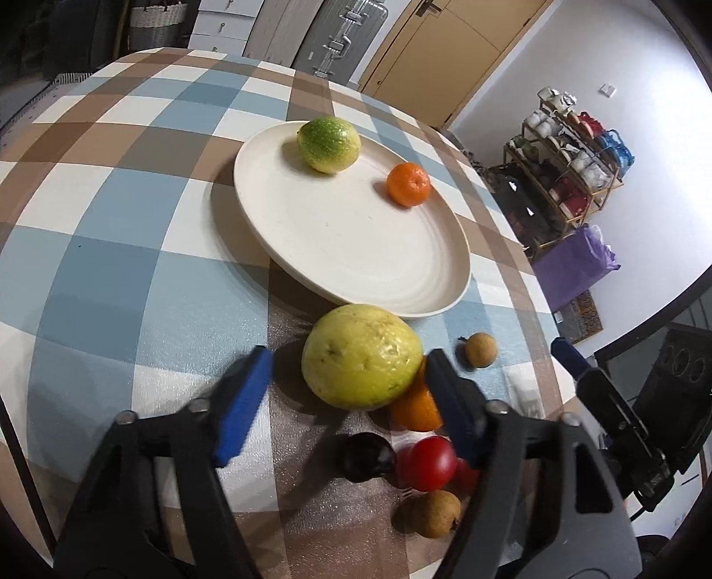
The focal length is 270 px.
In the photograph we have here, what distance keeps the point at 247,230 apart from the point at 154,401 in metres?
0.112

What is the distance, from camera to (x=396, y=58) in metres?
1.564

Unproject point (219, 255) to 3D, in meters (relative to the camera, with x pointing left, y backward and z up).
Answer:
(0.073, -0.142, 0.013)

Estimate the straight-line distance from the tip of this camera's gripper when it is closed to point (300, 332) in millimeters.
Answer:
29

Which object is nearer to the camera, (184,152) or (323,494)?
(323,494)

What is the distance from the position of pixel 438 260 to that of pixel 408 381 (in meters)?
0.143

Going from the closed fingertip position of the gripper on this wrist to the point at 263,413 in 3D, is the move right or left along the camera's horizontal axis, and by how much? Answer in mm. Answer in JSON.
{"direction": "left", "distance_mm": 39}

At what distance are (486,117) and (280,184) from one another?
7.894ft

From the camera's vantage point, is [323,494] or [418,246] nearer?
[323,494]

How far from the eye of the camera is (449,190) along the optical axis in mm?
347

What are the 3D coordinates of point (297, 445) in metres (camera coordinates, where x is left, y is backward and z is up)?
(0.024, -0.109, -0.077)

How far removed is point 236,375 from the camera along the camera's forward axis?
88 millimetres

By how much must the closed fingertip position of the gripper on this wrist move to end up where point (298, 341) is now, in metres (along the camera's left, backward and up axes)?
(0.026, -0.008, 0.002)

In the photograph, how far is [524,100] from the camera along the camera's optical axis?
56.89 inches

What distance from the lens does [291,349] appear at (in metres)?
0.135

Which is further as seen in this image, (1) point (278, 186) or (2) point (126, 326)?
(1) point (278, 186)

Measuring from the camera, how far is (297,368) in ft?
0.429

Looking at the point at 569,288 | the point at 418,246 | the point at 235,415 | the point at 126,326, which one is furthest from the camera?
the point at 569,288

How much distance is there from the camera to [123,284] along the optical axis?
0.346 feet

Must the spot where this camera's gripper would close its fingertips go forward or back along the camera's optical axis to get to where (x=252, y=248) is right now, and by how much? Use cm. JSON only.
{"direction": "forward", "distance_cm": 2.5}

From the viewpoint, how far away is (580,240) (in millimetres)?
934

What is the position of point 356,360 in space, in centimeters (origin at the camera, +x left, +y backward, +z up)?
(-0.3, -9.9, -3.0)

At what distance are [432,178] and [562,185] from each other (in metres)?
1.286

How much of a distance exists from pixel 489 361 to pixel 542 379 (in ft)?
0.428

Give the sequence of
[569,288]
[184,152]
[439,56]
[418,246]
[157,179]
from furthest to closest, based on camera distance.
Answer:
1. [439,56]
2. [569,288]
3. [418,246]
4. [184,152]
5. [157,179]

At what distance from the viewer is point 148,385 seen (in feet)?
0.297

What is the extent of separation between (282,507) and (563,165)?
1.707 m
